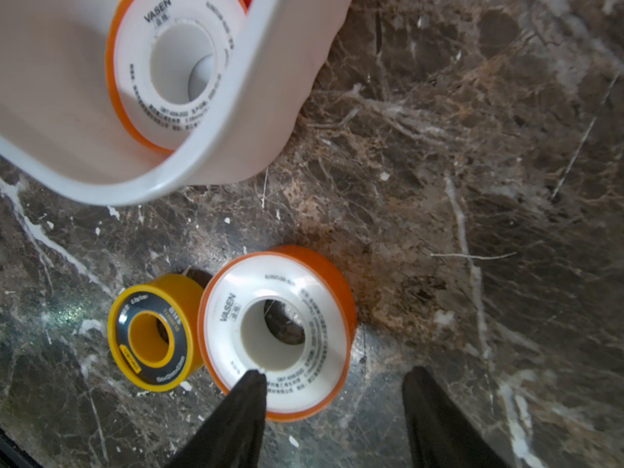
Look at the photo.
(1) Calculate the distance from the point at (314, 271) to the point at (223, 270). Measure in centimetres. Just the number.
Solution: 4.2
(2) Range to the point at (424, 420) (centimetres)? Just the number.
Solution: 7.4
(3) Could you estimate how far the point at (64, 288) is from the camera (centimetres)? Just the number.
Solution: 18.7
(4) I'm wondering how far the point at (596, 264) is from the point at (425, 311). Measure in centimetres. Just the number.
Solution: 7.2
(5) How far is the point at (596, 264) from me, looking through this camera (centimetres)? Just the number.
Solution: 9.9
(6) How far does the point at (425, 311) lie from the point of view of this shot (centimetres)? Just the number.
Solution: 12.1
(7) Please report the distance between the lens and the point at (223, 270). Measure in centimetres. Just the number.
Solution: 12.2
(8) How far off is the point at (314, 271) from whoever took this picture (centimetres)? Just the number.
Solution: 11.0
